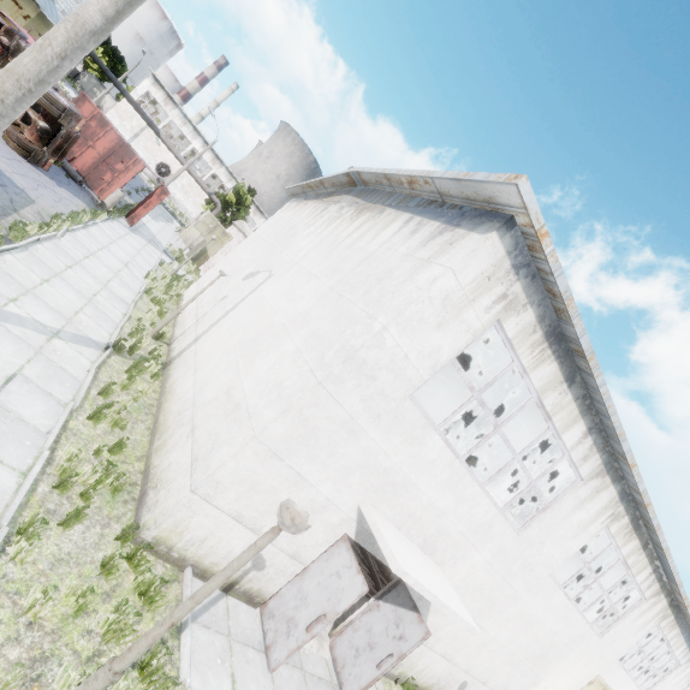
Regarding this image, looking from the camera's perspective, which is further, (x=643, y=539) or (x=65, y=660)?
(x=643, y=539)

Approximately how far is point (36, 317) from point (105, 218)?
12616 mm

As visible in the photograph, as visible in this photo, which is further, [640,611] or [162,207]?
[162,207]

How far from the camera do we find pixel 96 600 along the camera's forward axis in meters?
4.60

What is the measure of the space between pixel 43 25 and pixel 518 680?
43.6 meters

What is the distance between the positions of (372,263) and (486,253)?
2.51 metres

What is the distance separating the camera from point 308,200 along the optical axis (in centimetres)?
1747

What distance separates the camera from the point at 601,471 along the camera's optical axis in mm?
9630

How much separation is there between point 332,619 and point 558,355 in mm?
6345

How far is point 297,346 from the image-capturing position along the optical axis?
7388 mm

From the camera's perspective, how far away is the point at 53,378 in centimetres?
721

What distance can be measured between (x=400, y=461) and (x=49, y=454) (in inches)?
231

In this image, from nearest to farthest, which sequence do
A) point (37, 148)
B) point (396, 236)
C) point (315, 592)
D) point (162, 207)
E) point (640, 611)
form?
point (315, 592) < point (396, 236) < point (640, 611) < point (37, 148) < point (162, 207)

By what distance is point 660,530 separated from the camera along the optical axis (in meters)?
10.9

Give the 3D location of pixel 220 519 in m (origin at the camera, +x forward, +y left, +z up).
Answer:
(6.38, 2.10, -2.94)

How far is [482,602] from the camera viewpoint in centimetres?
1003

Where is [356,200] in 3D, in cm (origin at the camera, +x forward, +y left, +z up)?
(1247, -35, 468)

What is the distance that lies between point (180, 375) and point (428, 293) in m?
7.41

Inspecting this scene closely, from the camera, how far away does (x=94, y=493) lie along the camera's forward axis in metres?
6.03

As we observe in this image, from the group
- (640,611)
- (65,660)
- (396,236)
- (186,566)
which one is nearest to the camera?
(65,660)

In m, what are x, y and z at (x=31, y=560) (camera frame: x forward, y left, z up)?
(4.53, 3.81, -2.62)

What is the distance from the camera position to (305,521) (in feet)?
10.8
